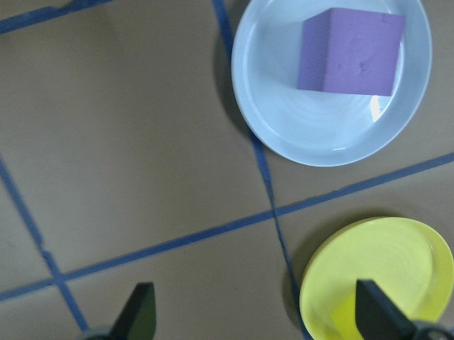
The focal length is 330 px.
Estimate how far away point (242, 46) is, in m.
0.30
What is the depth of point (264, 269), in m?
0.38
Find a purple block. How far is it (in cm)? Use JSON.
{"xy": [351, 52], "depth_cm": 25.2}
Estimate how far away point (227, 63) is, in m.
0.32
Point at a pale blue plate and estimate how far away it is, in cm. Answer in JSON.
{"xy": [284, 135], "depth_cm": 33.1}
